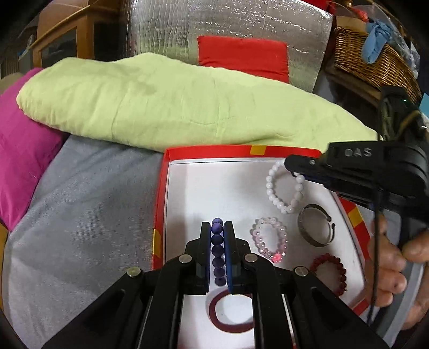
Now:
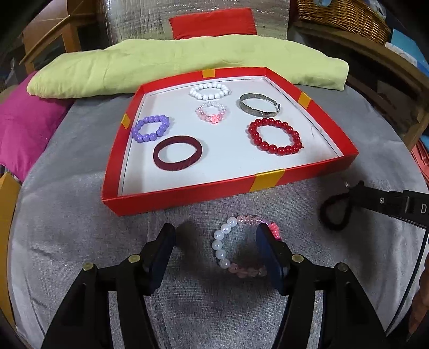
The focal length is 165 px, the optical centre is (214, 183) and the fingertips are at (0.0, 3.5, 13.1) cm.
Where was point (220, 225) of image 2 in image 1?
out of view
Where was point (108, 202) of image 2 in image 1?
out of view
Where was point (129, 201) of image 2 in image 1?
out of view
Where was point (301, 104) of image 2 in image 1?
[350, 219]
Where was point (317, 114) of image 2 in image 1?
[363, 239]
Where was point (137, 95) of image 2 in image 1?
[163, 168]
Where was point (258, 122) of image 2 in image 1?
[318, 261]
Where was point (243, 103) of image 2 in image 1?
[306, 229]
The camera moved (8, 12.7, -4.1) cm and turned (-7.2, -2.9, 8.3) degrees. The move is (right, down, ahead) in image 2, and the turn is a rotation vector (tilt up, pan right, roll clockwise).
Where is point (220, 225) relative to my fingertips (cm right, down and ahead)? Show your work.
Match in image 1: out of view, so can't triangulate
Estimated depth ≈ 12.8 cm
Right of the camera = (x − centre x) × depth / focal length = (220 − 214) × 12.8 / 165 = 0.5 cm
Down from the camera = (y − centre y) × depth / focal length = (225 − 183) × 12.8 / 165 = 3.3 cm
Offset = (right, down, depth) − fingertips = (0.5, 3.3, 12.8) − (0.0, 3.5, 13.1) = (0.5, -0.2, -0.3) cm
Would closing now pinch that exact spot? yes
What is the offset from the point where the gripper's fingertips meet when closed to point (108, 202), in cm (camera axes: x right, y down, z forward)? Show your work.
Match in image 1: out of view, so can't triangulate
Estimated depth ≈ 11.5 cm
Right of the camera ≈ -8.7 cm
Down from the camera ≈ 1.5 cm
Offset = (right, down, depth) − fingertips = (-8.7, 1.5, 11.5) − (0.0, 3.5, 13.1) = (-8.7, -2.0, -1.6) cm
Would closing now pinch that exact spot? no
